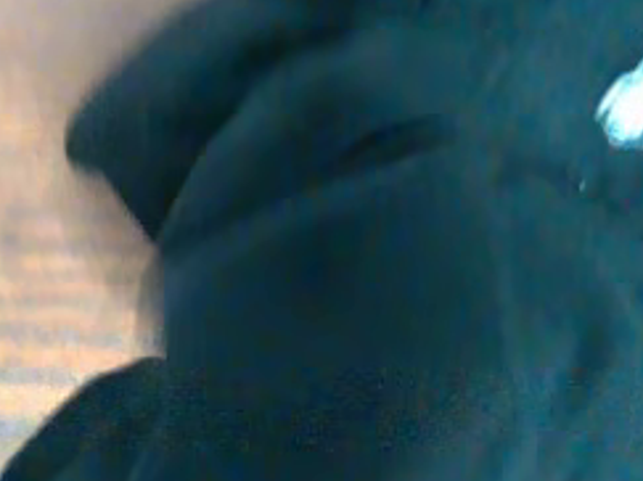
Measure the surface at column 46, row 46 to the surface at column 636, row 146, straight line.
21.9 cm
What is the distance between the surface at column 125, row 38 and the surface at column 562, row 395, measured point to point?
20.2 cm
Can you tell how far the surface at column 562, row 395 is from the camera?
30.4 cm
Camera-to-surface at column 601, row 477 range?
30.4 cm
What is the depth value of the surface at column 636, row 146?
33.4 cm
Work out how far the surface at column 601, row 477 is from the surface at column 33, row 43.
25.5 cm
